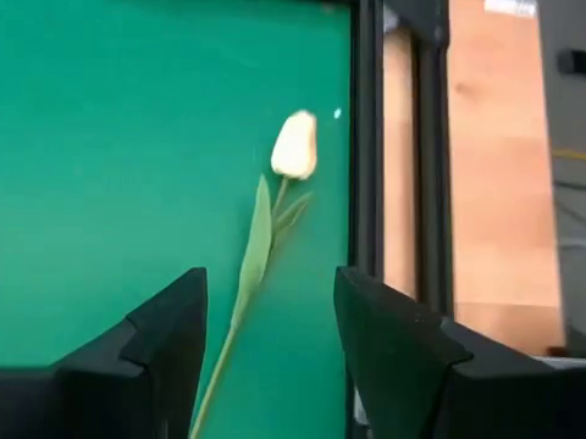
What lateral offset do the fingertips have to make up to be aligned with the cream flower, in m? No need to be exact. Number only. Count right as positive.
0.03
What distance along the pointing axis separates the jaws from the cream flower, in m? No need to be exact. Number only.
0.20
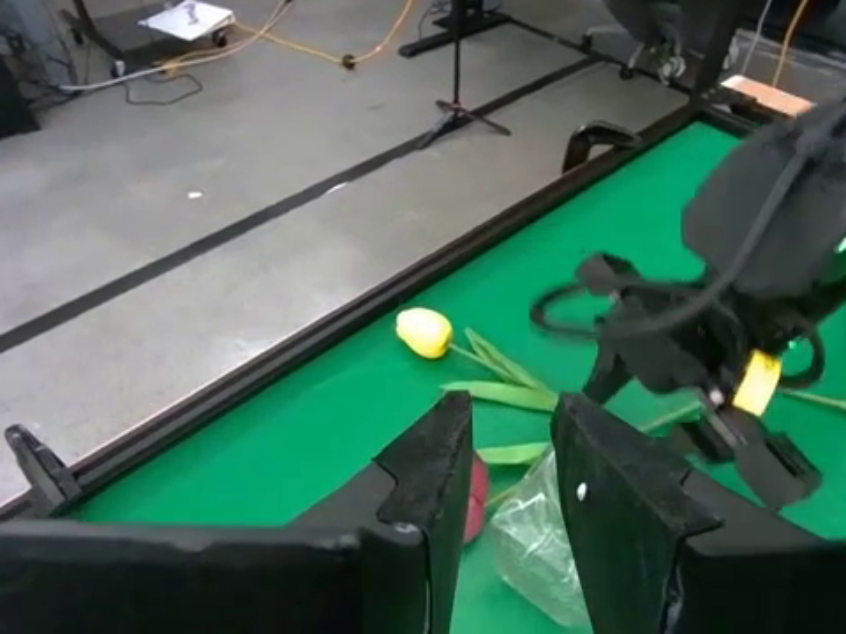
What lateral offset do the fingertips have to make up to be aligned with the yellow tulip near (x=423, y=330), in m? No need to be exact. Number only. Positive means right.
-0.03
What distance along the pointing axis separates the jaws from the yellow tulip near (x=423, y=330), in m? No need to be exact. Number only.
0.32
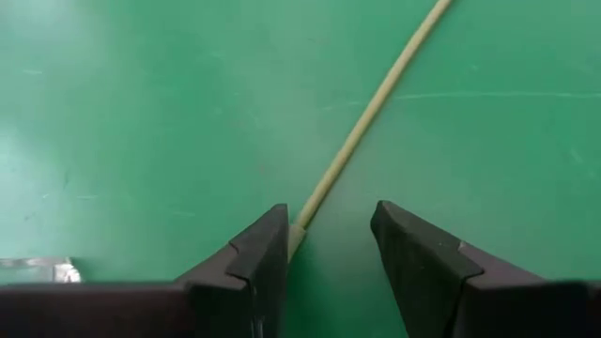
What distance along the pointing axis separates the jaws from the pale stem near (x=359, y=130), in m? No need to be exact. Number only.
0.02
